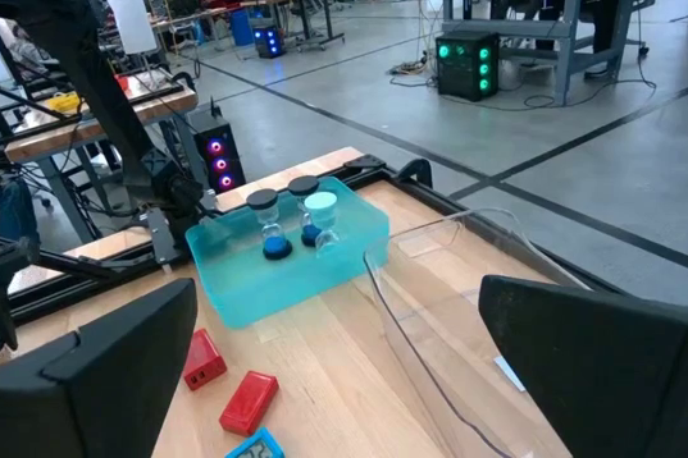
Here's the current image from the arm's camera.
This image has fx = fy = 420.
<question>What lateral direction in this image must the red plug block at pixel (205, 366) travel to become aligned with the gripper?</question>
<answer>right</answer>
<question>To bring the red charger block at pixel (247, 406) into line with the stationary gripper, toward which side of the picture should it be moved?</question>
<answer>right</answer>
<question>Does the gripper overshoot the red plug block at pixel (205, 366) with its fingertips when it advances 10 cm in its pointing direction?</question>
<answer>Nope</answer>
<question>Should the gripper go down or up in the frame to widen its gap from the red plug block at pixel (205, 366)?</question>
<answer>up</answer>
